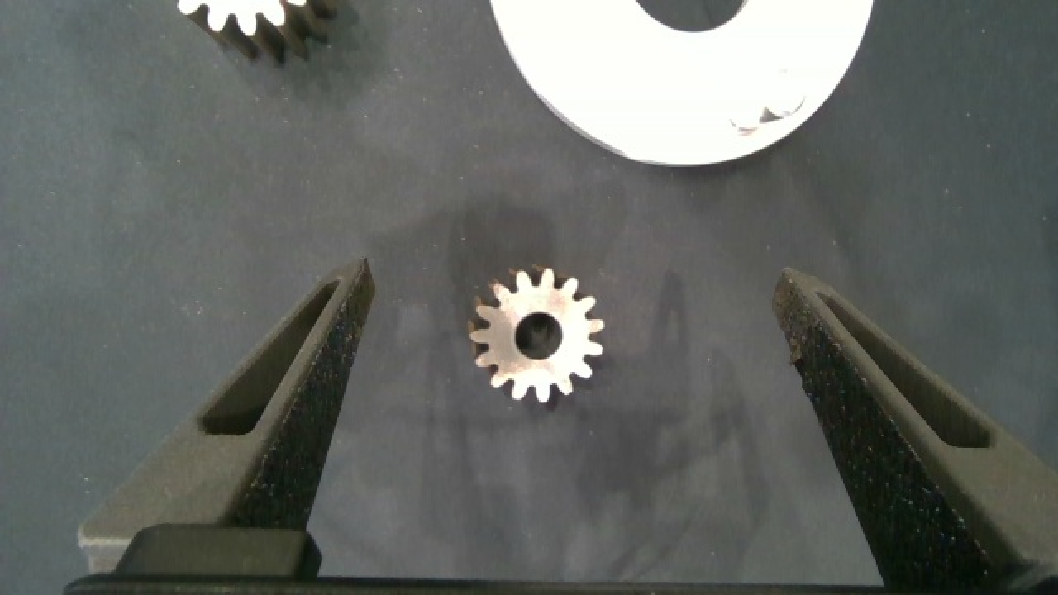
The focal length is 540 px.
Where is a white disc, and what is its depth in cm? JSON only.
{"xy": [681, 98], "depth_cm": 18.2}
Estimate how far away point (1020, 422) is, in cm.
23.2
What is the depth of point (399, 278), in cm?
18.3
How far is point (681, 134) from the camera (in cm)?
18.3
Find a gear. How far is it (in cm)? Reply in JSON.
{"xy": [534, 339], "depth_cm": 17.9}
